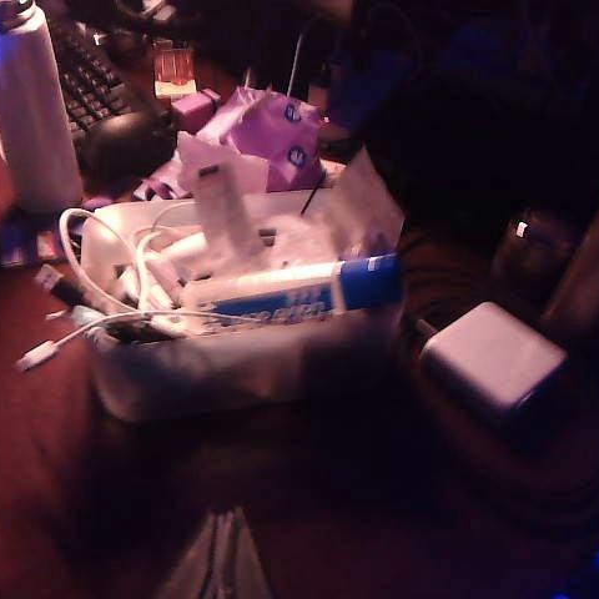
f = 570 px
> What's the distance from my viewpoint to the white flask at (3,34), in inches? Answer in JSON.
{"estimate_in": 17.2}
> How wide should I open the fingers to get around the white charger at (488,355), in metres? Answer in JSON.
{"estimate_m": 0.077}
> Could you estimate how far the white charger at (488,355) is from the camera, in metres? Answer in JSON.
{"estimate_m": 0.435}
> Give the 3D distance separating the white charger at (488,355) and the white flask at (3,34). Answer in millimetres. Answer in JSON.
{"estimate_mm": 445}
